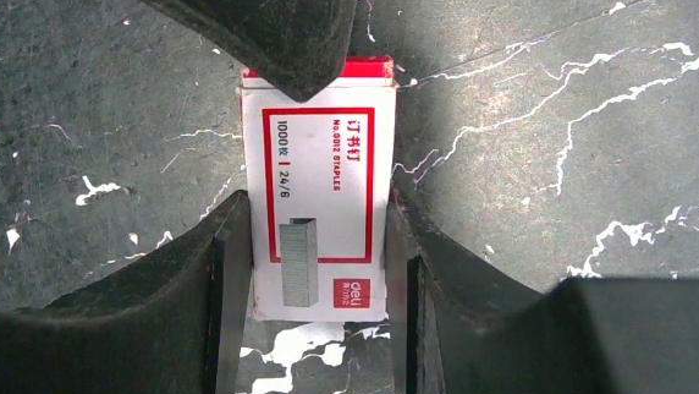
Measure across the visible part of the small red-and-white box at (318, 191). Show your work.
Real size ≈ 3.5 cm
Opposite edges: (249, 194), (389, 188)
Apparent size = √((389 - 249)² + (194 - 188)²) = 140 px
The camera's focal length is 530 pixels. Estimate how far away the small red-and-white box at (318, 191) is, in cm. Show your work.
Depth = focal length · real size / apparent size = 530 · 3.5 / 140 = 13.2 cm
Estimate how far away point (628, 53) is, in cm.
14.6
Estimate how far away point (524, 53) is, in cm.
14.9
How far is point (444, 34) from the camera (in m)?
0.15
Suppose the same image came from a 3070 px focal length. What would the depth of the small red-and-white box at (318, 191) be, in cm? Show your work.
Depth = focal length · real size / apparent size = 3070 · 3.5 / 140 = 76.8 cm
